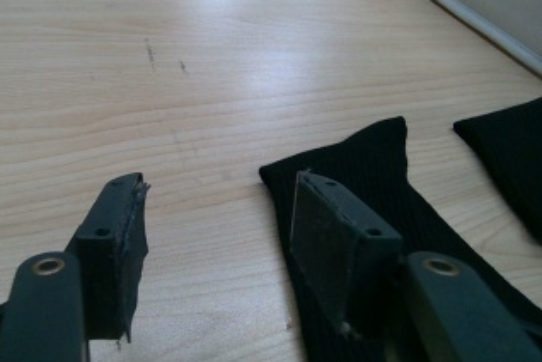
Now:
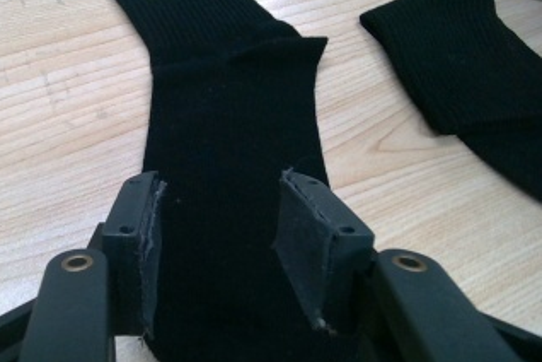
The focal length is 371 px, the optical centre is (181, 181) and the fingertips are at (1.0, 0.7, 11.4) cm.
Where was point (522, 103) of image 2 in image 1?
out of view
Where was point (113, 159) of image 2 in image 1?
[239, 219]
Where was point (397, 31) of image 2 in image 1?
[493, 139]
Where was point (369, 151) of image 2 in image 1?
[475, 249]
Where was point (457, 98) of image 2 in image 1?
out of view
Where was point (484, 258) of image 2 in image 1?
out of view
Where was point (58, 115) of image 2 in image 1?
[188, 171]
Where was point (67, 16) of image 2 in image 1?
[192, 85]
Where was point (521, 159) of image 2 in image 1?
out of view
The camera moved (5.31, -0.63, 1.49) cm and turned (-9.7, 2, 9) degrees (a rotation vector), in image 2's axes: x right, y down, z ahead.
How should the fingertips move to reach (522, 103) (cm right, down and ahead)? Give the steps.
Same point in image 1: out of view, so can't triangulate
Depth by eye ≈ 18.4 cm
Right of the camera ≈ 17.1 cm
Down from the camera ≈ -3.9 cm
Offset = (right, down, depth) - fingertips = (17.1, -3.9, 18.4) - (1.0, 0.7, 11.4) = (16.1, -4.6, 7.0) cm
If I closed now, would that point be between the fingertips? no
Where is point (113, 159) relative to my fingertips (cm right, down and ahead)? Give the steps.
Same point in image 1: (239, 219)
Lens distortion: small
Corrected for the turn = (239, 219) rotated by (9.7, -2, -9) degrees = (226, 148)
Parallax in x = 226 - 113 = 113 px
Pixels from centre = 226 - 181 = 45 px
Depth = (focal length · move right - pixels from centre · move ahead) / parallax = (371 · 5.31 - 45 · 1.49) / 113 = (1970.01 - 67.05) / 113 = 1902.96 / 113 = 16.8 cm
Right of the camera = (x - centre x) · depth / focal length = (113 - 181) · 16.8 / 371 = -3.1 cm
Down from the camera = (y - centre y) · depth / focal length = (159 - 181) · 16.8 / 371 = -1.0 cm
Offset = (right, down, depth) - fingertips = (-3.1, -1.0, 16.8) - (1.0, 0.7, 11.4) = (-4.1, -1.7, 5.4) cm
If I closed now, would that point be between the fingertips? no
